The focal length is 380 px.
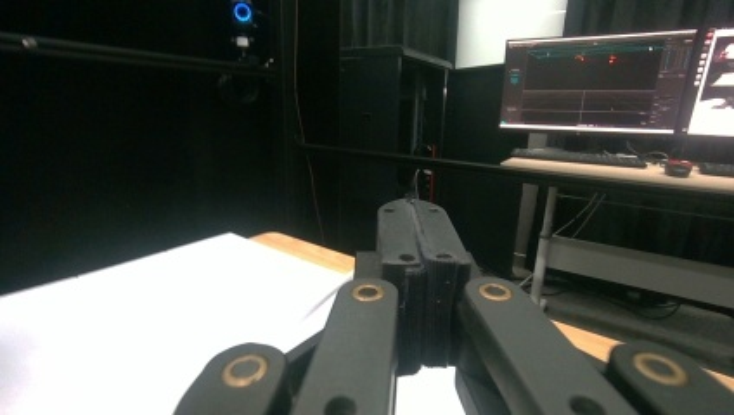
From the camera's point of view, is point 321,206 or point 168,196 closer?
point 168,196

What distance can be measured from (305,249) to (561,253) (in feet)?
4.818

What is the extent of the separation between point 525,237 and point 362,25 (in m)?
1.572

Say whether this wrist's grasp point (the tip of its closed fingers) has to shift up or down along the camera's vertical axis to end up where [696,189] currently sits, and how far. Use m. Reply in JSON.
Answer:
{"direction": "up", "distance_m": 0.051}

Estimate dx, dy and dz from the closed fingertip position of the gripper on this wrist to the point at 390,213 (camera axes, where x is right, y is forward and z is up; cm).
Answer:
(-0.1, 0.5, 0.5)

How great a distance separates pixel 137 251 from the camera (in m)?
1.160

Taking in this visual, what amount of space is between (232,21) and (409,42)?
1.238 m

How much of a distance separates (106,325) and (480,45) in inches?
87.41

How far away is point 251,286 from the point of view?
1.730ft

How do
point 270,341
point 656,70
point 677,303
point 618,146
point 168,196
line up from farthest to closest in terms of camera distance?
point 677,303
point 618,146
point 656,70
point 168,196
point 270,341

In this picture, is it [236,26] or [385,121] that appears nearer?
[236,26]

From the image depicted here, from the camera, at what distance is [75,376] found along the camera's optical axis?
1.122 ft

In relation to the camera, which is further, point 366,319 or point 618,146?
point 618,146

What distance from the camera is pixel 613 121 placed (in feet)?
4.782

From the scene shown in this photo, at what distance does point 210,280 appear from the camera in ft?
1.765

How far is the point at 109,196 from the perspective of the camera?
3.520 ft

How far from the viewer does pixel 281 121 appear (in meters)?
1.459

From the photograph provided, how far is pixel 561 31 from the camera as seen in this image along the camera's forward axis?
1.921m

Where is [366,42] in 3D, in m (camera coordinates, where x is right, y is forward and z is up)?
(-0.003, 2.303, 1.013)

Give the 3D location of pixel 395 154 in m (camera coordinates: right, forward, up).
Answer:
(0.103, 1.343, 0.187)

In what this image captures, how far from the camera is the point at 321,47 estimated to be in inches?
56.61

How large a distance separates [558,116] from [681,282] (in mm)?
829

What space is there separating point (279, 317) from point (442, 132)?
1999mm

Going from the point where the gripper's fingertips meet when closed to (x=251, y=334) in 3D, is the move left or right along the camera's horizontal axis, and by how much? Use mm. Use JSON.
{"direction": "left", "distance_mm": 135}

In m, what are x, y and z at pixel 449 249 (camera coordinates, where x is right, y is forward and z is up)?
(0.018, 0.082, -0.009)

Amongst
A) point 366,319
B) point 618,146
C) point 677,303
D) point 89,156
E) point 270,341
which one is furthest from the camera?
point 677,303

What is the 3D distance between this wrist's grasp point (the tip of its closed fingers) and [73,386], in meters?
0.376
